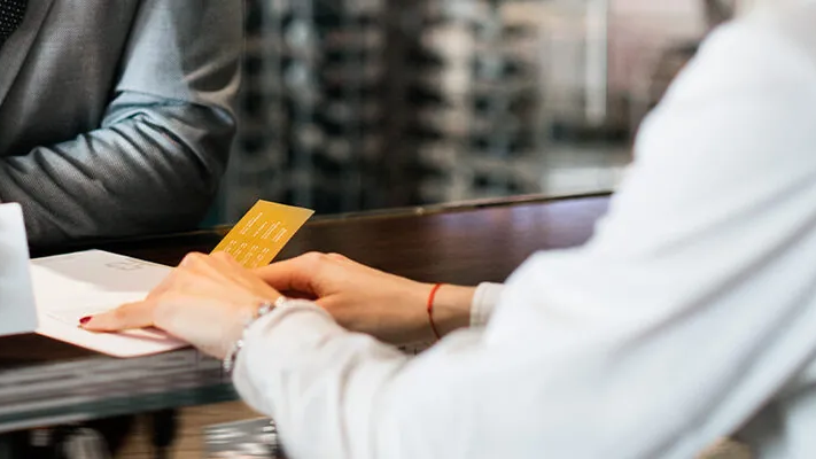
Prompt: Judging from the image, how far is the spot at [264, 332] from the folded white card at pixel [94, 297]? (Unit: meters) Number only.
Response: 0.23

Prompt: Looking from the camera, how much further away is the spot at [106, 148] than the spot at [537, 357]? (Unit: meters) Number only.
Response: 0.78

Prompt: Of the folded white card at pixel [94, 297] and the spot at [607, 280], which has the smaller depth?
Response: spot at [607, 280]

